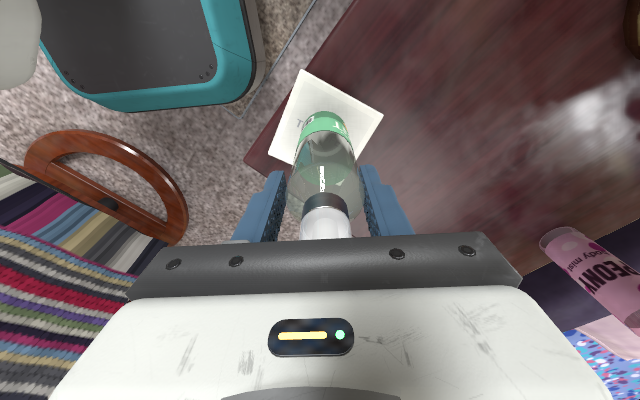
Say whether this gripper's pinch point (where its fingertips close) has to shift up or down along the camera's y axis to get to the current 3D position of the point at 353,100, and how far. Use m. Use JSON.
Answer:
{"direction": "up", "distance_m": 0.085}

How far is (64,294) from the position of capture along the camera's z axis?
418 millimetres

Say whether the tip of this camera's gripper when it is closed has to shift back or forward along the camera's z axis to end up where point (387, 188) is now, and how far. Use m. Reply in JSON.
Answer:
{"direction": "back", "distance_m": 0.037}

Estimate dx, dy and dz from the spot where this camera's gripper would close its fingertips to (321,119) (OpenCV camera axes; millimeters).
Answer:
(0, -56, 38)

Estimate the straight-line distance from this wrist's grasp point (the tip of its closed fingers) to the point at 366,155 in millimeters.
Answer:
121

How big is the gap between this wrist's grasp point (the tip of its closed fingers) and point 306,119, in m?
0.104

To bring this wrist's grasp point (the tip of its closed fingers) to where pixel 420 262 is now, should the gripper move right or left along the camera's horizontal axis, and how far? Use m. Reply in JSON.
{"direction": "right", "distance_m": 0.027}

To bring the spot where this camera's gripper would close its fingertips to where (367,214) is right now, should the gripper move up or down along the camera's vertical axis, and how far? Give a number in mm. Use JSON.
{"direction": "down", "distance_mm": 22}

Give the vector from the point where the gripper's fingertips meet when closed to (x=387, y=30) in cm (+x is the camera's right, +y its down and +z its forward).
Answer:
(5.8, -13.5, 3.9)

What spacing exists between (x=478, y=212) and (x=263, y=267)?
331 mm

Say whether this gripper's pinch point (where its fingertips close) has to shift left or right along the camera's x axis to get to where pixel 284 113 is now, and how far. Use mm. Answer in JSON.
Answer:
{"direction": "left", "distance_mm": 38}

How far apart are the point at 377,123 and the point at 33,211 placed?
0.679 metres

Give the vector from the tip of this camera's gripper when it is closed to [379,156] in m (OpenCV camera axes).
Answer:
(0.067, -0.036, 0.103)

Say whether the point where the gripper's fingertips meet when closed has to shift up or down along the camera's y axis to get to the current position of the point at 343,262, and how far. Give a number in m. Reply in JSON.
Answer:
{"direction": "down", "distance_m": 0.033}

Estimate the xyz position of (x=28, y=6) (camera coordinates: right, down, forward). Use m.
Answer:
(-0.174, -0.115, 0.137)

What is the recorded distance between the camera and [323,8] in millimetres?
643

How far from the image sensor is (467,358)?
0.045 meters

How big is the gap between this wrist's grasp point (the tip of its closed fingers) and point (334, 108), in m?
0.106

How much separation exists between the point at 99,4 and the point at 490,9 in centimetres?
63.6

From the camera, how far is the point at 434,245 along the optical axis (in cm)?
7.2
